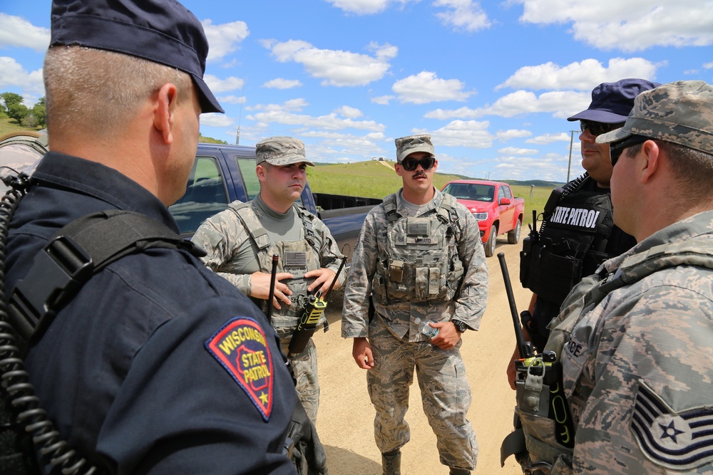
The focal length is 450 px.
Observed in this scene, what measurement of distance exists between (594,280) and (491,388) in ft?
10.2

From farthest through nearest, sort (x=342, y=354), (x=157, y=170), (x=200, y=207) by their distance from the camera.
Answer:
(x=342, y=354)
(x=200, y=207)
(x=157, y=170)

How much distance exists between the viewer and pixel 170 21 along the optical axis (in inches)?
42.9

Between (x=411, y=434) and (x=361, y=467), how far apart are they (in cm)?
57

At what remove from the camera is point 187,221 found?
149 inches

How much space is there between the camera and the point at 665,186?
142 cm

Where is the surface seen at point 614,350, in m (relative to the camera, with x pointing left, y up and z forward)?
(-0.72, -0.32, 1.25)

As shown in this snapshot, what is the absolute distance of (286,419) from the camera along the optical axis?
92cm

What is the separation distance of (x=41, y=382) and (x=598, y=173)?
9.38ft

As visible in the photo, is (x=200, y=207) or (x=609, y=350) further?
(x=200, y=207)

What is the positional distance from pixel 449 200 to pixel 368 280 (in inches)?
32.9

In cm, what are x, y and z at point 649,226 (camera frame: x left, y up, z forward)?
(-98, 4, 150)

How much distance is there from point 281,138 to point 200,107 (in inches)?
80.8

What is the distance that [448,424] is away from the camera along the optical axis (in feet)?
9.77

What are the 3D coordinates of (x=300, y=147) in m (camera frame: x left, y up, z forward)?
(0.41, 0.65, 3.26)

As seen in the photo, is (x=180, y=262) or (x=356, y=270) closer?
(x=180, y=262)

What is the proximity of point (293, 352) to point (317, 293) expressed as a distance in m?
0.42

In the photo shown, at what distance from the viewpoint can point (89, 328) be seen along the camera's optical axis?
800mm

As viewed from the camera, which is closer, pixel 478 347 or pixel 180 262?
pixel 180 262

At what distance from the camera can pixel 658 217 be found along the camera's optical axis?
1460 millimetres

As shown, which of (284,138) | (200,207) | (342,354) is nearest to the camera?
(284,138)

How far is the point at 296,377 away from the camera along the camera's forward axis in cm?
304

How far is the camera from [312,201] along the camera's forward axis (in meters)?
4.54
